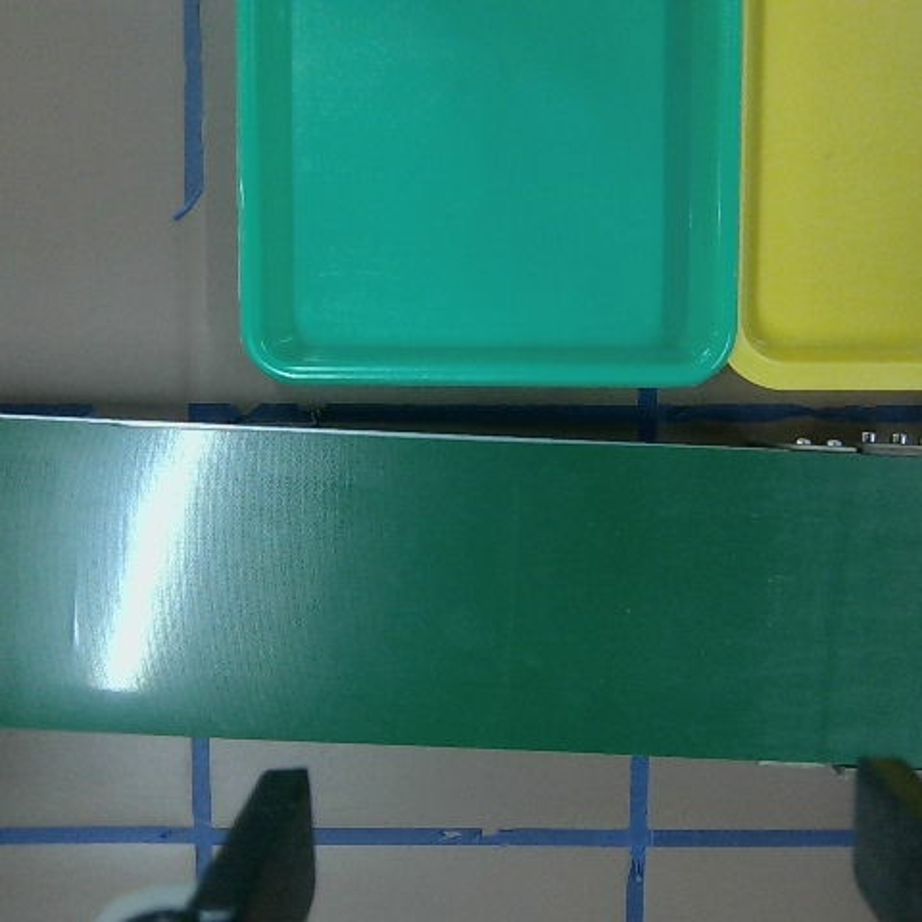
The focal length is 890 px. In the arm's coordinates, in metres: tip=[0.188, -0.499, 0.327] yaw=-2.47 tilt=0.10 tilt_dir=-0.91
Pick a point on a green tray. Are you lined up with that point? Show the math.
Green tray: at (492, 183)
Going straight down, the gripper lands at: (538, 579)
Offset right in the image: about -0.019 m
Offset up in the image: about 0.201 m
Image right, in the arm's axes = (cos(yaw), sin(yaw)) = (cos(-2.47), sin(-2.47)) = (-0.783, -0.622)
Image up, in the arm's axes = (-sin(yaw), cos(yaw)) = (0.622, -0.783)
Move = offset right * image right + offset up * image up = -0.019 * (-0.783, -0.622) + 0.201 * (0.622, -0.783) = (0.140, -0.146) m
Goal = tip + move = (0.188, -0.499) + (0.140, -0.146) = (0.328, -0.645) m
Distance to move = sqrt(0.140^2 + (-0.146)^2) = 0.202 m
Lined up (within 0.02 m)? 0.202 >= 0.02, so no
